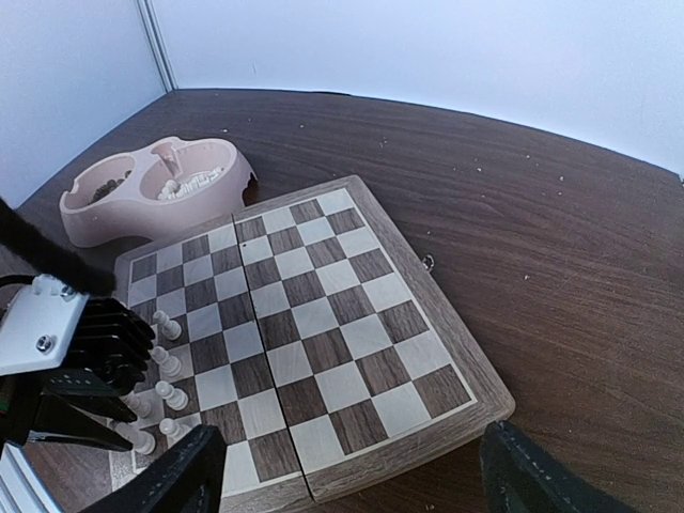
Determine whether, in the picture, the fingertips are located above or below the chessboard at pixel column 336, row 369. below
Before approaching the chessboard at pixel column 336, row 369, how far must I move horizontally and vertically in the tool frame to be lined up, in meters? left: 0.010 m and down: 0.083 m
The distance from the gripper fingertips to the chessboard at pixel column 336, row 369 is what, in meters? 0.153 m
